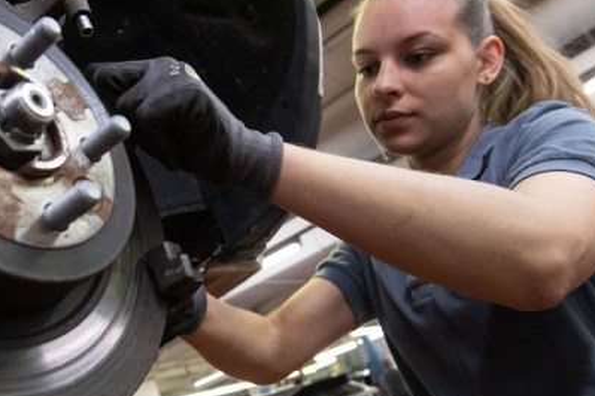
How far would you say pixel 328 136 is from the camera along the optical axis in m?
5.89

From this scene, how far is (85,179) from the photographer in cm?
47

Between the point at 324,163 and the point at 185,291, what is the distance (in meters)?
0.19

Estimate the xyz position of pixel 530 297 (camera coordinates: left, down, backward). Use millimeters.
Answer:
(-226, 102, -723)

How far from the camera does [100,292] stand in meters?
0.55

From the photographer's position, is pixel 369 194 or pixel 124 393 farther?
pixel 369 194

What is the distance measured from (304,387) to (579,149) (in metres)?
6.18

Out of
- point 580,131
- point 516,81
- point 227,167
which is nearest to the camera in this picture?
point 227,167

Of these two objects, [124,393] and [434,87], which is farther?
[434,87]

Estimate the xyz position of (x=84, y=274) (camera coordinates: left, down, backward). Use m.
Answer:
(0.15, 0.05, -0.44)

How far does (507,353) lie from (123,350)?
2.03 ft

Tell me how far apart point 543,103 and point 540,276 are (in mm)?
395

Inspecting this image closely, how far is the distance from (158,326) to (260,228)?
0.32 m

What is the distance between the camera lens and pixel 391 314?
114cm

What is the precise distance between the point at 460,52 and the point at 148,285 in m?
0.67

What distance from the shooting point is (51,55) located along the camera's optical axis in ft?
1.74

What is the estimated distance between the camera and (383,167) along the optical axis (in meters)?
0.69

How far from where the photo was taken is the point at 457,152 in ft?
3.79

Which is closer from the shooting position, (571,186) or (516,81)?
(571,186)

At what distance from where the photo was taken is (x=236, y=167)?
0.67 meters

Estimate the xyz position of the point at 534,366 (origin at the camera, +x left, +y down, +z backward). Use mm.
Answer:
(-307, 229, -954)

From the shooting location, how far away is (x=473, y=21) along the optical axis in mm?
1130

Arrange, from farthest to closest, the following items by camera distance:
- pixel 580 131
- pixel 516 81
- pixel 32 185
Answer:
1. pixel 516 81
2. pixel 580 131
3. pixel 32 185
